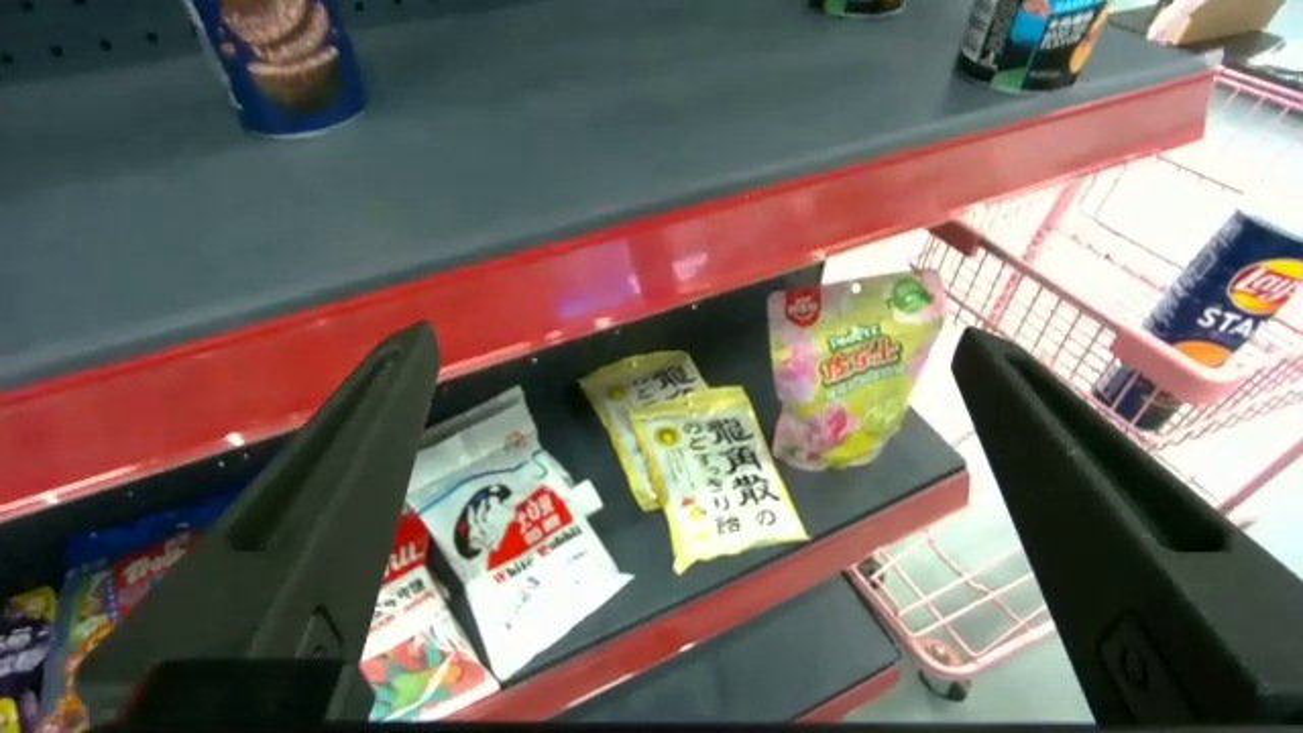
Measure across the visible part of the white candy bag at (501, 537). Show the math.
Physical size ≈ 14.4 cm
Endpoints: (450, 563), (594, 491)
Apparent size = √((594 - 450)² + (563 - 491)²) = 161 px
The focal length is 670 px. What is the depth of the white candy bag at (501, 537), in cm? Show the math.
Depth = focal length × physical size / apparent size = 670 × 14.4 / 161 = 59.9 cm
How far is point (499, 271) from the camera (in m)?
0.27
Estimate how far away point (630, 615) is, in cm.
58.5
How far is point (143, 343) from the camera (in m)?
0.23
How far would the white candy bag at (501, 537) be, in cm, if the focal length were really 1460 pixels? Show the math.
Depth = focal length × physical size / apparent size = 1460 × 14.4 / 161 = 130.6 cm
